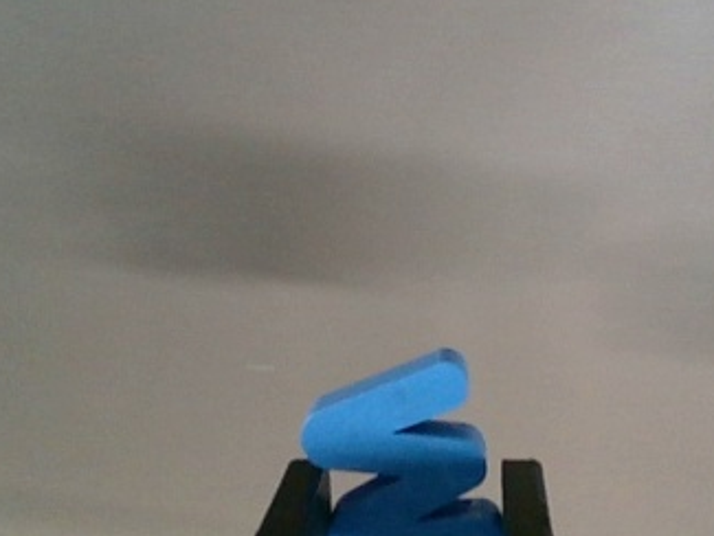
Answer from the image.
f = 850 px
[request] For this image, determine the depth of the surface at (124,284). Report lengths in millimeters. Digits only.
[reply] 285
[request] Say the depth of the surface at (321,506). Report lengths in millimeters. Digits only.
[reply] 156
[request] How far away from the viewer does the surface at (288,266) sit (millimeters)? Digits only.
[reply] 273
